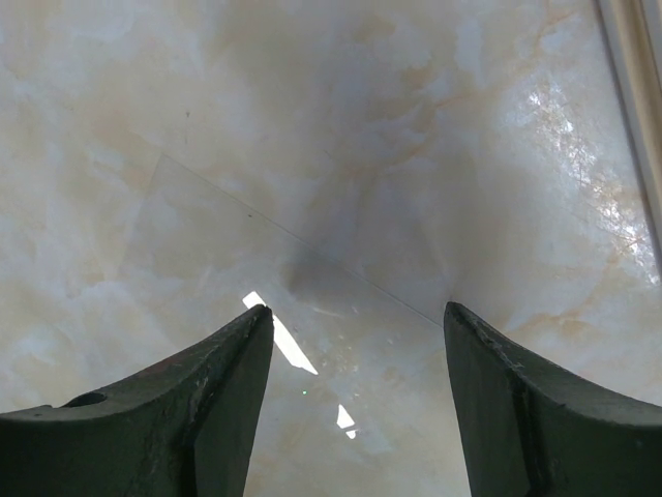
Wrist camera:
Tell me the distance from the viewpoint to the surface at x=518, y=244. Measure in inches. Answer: 5.3 in
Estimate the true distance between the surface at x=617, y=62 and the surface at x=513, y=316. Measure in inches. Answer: 3.2 in
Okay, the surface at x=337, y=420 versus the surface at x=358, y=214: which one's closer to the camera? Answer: The surface at x=358, y=214
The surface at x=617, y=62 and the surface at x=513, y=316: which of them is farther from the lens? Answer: The surface at x=513, y=316
